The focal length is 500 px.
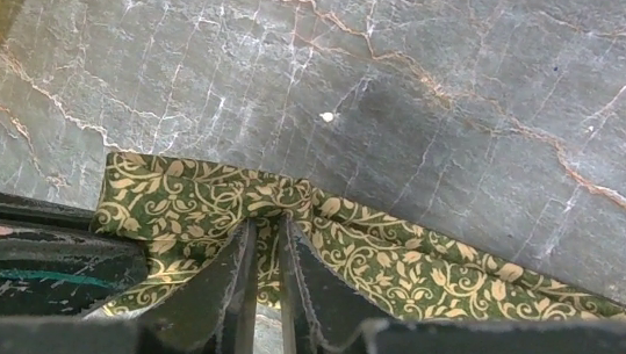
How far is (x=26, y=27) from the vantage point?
24.3cm

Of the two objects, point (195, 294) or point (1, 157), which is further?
point (1, 157)

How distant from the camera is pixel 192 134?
0.20 m

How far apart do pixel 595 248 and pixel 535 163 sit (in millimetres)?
29

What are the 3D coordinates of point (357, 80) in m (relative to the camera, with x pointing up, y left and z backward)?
(0.033, -0.015, -0.176)

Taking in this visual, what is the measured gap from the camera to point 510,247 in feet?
0.52

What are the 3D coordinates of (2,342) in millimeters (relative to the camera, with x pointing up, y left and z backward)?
(-11, 21, -32)

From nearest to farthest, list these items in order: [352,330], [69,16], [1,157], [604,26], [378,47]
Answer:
[352,330]
[604,26]
[378,47]
[69,16]
[1,157]

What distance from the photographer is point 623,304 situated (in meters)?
0.15

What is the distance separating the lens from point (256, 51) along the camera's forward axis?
0.19 meters

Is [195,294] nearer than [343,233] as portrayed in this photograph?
Yes

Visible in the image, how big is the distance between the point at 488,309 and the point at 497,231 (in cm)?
2.4

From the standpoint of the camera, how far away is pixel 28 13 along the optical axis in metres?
0.24

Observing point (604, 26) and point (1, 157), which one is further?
point (1, 157)

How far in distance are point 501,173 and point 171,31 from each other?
14.0cm

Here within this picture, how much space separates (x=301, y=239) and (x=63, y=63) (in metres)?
0.17

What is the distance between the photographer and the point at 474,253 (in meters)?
0.16

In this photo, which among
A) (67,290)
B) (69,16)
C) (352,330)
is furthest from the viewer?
(69,16)

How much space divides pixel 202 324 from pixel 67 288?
5.8cm

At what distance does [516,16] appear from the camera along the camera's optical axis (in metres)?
0.16

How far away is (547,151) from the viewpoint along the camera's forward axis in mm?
153

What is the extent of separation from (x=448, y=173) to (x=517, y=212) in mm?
23

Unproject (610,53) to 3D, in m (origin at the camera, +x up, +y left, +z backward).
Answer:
(0.035, -0.083, -0.147)
